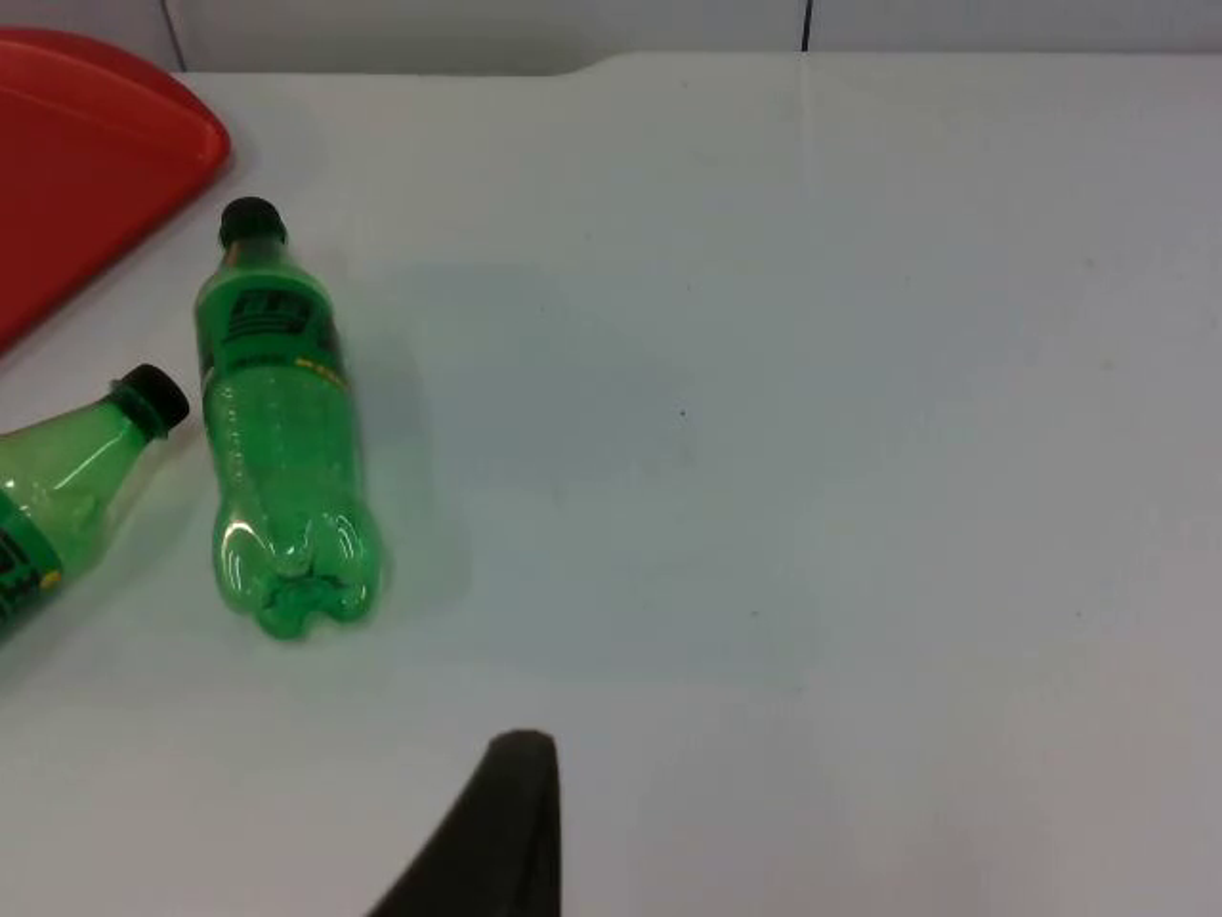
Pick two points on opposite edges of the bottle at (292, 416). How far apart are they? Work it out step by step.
Real span ≈ 5.7 cm
Endpoints: (205, 423), (354, 412)
Span in the image = √((354 − 205)² + (423 − 412)²) = 149 px
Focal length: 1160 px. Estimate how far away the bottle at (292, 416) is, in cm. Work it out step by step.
Depth = focal length × real span ÷ span in the image = 1160 × 5.7 ÷ 149 = 44.4 cm
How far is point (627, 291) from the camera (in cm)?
58.5
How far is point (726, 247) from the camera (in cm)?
60.7
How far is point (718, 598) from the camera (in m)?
0.464
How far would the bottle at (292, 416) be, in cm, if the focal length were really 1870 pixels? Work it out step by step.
Depth = focal length × real span ÷ span in the image = 1870 × 5.7 ÷ 149 = 71.5 cm
